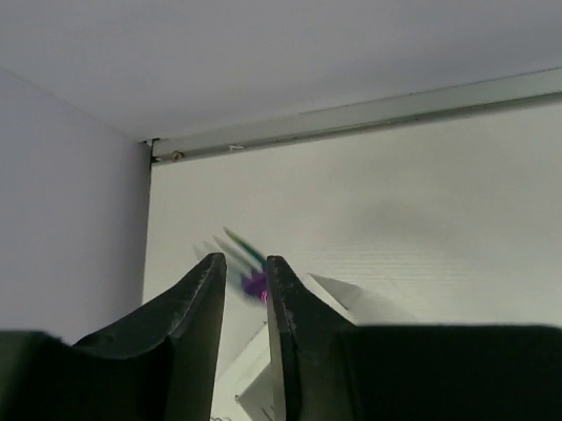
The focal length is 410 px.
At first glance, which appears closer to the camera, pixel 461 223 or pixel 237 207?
pixel 461 223

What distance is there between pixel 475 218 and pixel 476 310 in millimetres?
72

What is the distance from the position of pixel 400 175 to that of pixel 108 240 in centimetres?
31.8

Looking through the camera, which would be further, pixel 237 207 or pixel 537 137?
pixel 237 207

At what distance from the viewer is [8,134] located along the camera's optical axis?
1.162 ft

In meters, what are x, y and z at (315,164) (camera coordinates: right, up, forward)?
(0.033, 0.045, 0.401)

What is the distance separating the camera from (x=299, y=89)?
38.3cm

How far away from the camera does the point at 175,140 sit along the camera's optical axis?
0.49 meters

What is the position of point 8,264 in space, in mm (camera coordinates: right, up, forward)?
(-238, -47, 344)

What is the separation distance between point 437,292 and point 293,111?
0.22 m

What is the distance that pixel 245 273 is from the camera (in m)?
0.40

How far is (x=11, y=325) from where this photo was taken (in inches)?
13.36

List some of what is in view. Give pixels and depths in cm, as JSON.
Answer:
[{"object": "blurred purple-and-green utensil", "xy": [253, 272], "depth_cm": 40.0}]

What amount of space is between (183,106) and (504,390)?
42.1 cm

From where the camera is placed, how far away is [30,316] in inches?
14.07

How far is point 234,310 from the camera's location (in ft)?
1.30

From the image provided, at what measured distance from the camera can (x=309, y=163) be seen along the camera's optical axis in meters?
0.40

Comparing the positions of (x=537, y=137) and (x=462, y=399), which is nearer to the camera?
(x=462, y=399)
